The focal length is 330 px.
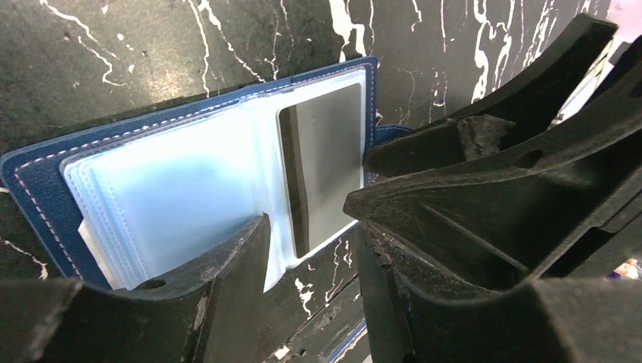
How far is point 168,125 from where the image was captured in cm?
11.6

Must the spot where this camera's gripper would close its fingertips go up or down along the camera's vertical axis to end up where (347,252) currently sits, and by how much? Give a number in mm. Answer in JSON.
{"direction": "down", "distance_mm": 30}

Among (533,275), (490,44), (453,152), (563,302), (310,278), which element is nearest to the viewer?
(563,302)

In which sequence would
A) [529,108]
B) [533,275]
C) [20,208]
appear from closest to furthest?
1. [20,208]
2. [533,275]
3. [529,108]

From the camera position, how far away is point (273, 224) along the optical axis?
0.166m

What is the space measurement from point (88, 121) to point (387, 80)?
15.0 centimetres

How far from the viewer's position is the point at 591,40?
0.427 ft

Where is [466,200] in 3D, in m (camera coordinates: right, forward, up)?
(0.061, 0.132, -0.006)

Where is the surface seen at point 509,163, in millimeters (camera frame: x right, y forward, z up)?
(67, 113, 7)

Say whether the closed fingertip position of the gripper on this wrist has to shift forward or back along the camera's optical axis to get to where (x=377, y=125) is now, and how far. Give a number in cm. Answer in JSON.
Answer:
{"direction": "forward", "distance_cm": 5.0}

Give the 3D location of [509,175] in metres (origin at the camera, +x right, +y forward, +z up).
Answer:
(0.067, 0.112, 0.003)

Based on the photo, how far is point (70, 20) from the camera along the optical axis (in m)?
0.089

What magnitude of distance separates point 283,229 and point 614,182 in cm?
13.2

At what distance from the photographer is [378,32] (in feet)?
0.561

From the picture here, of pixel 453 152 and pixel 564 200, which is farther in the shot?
pixel 453 152

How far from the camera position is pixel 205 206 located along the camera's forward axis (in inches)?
5.34

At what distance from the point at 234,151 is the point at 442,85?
0.555 ft

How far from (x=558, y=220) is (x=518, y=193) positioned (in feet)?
0.050

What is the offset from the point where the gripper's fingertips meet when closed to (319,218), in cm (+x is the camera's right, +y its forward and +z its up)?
(0.5, 3.7, -0.1)

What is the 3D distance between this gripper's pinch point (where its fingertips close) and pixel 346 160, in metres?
0.051

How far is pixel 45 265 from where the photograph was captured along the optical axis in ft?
0.349

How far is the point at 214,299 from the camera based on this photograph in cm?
7.2

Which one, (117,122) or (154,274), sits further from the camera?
(154,274)

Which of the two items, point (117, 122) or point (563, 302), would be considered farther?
point (117, 122)

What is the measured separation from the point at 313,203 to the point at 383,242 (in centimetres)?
7.2

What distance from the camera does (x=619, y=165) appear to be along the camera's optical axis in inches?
3.83

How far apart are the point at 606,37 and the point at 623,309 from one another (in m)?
0.147
